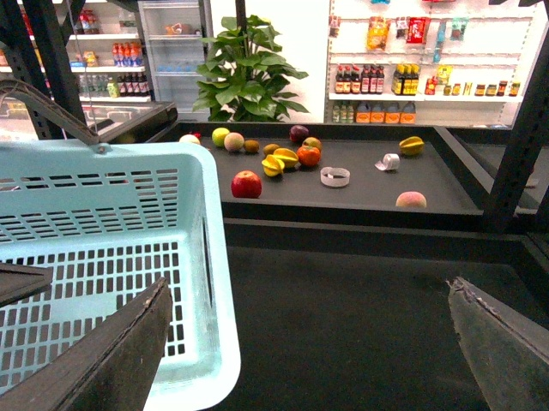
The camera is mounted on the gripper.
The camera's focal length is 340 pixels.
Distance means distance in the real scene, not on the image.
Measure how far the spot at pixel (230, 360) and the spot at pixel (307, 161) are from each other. 103.8 centimetres
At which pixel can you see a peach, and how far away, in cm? (411, 199), 95.1 centimetres
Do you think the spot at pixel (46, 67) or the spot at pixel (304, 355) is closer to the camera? the spot at pixel (304, 355)
